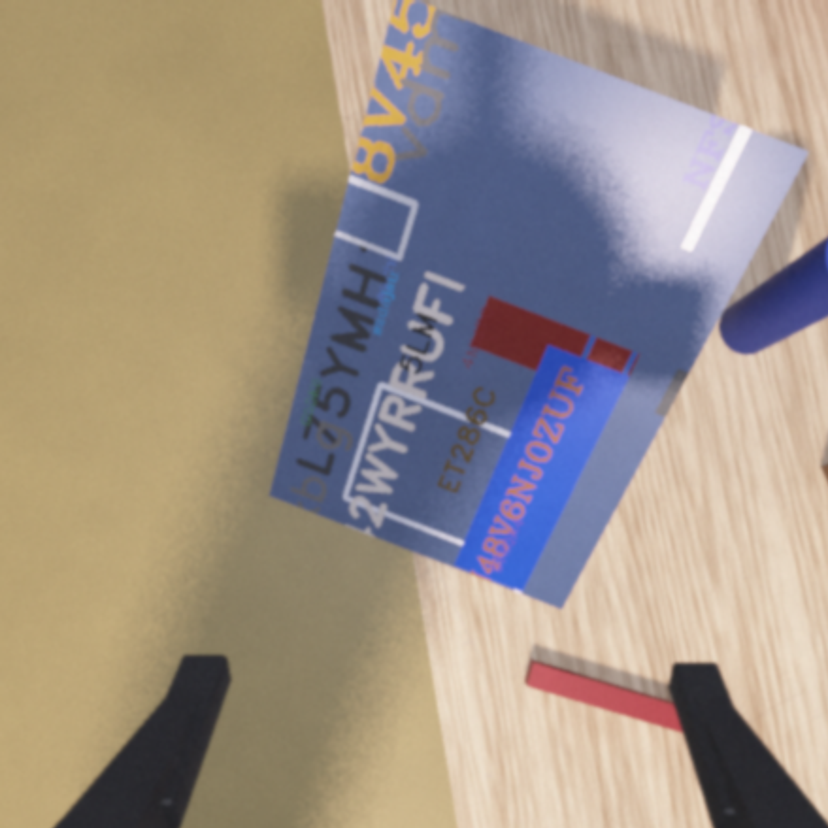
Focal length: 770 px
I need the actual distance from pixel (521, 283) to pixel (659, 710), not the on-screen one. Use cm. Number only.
17.7
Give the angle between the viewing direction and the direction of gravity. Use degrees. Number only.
8
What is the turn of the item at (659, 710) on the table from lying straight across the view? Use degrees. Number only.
17
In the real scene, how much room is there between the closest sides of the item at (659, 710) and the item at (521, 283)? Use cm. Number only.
2.3
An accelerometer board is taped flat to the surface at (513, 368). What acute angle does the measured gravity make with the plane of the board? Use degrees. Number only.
55
